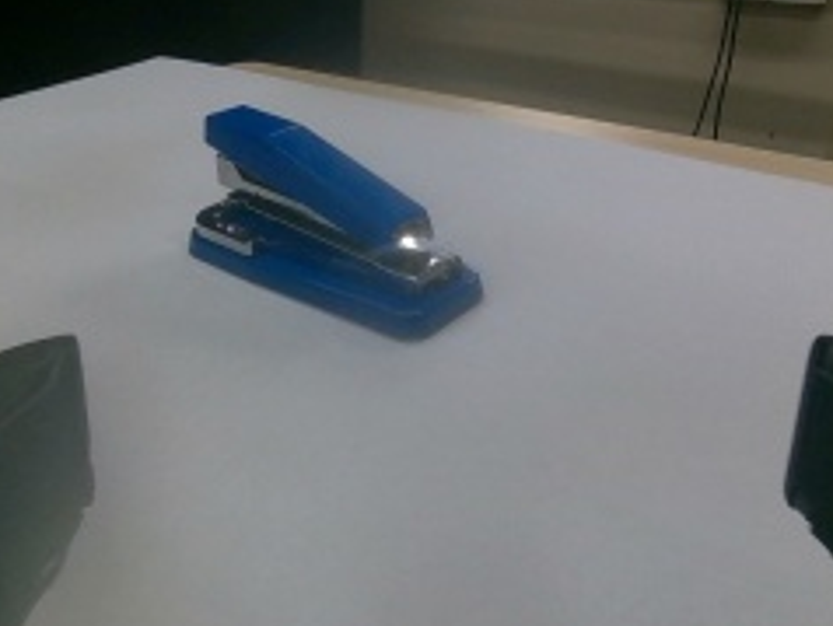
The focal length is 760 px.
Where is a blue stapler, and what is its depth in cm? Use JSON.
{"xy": [313, 229], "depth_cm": 30.8}
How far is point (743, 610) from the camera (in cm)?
17.5
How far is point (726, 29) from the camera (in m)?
1.35
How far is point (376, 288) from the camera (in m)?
0.29
